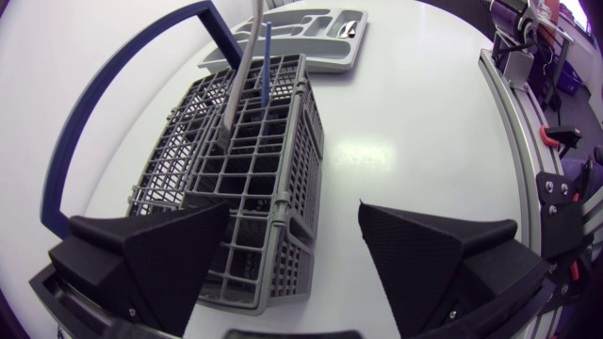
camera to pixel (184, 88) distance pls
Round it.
53 centimetres
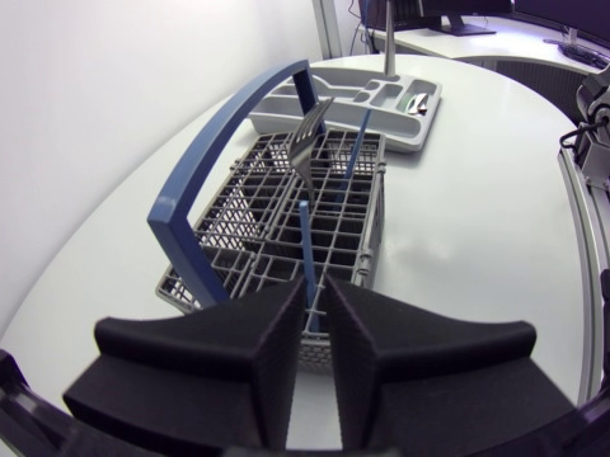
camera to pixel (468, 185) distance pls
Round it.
37 centimetres
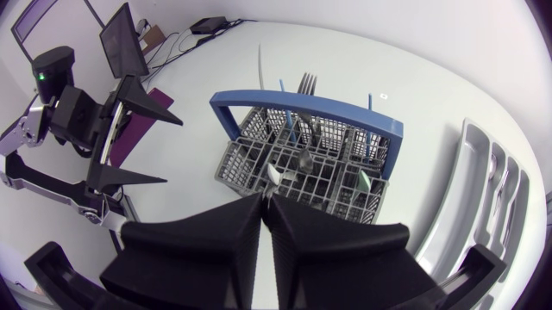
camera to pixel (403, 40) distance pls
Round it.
46 centimetres
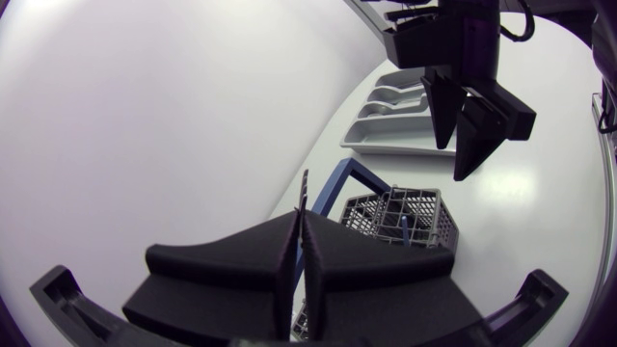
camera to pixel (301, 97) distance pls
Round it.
84 centimetres
